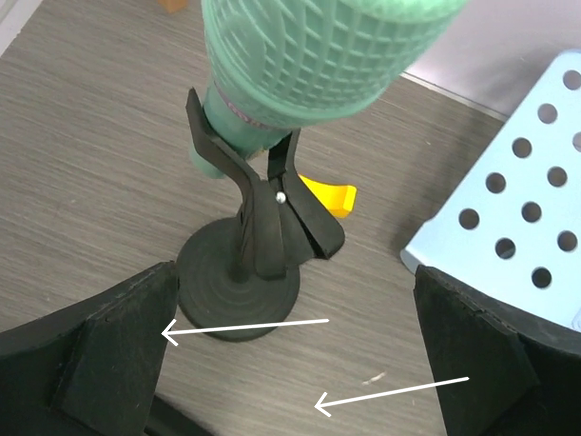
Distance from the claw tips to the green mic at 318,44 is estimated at 8.7 cm.
